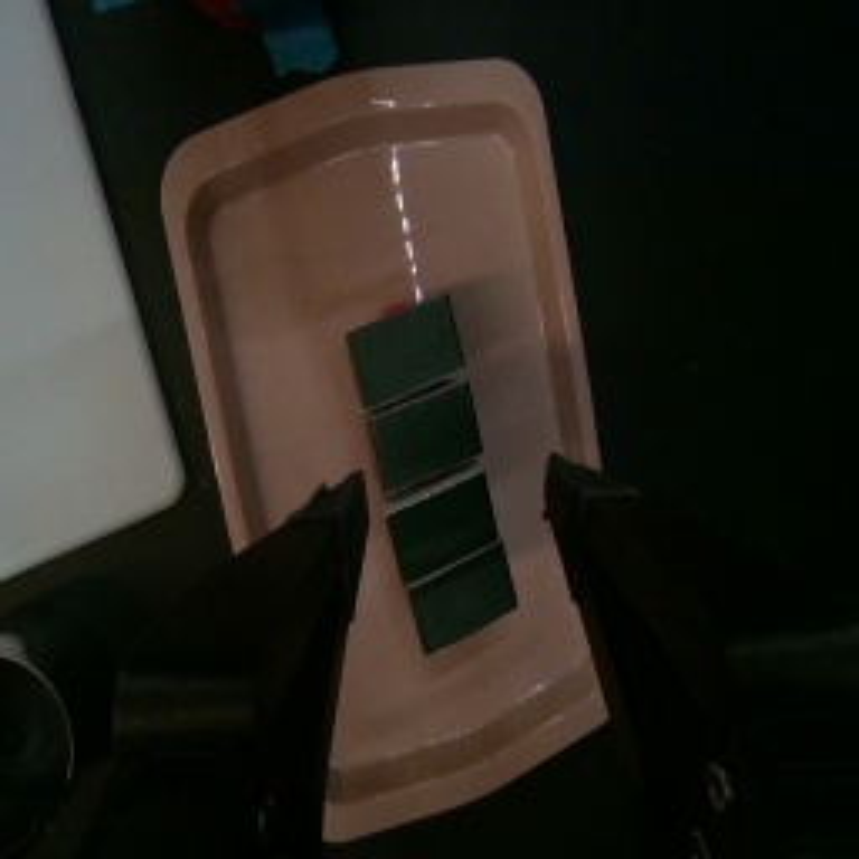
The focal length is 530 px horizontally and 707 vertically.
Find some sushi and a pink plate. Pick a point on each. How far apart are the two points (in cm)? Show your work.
Sushi: at (427, 437), depth ≈ 19.3 cm
Pink plate: at (270, 203), depth ≈ 20.8 cm
Gap in the image plane ≈ 9.4 cm
Depth gap = 20.8 − 19.3 = 1.5 cm
Total distance = √(gap in the image plane² + depth gap²) = √(9.4² + 1.5²) = 9.5 cm
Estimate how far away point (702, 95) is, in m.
0.240
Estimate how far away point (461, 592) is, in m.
0.195
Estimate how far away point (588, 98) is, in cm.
23.0
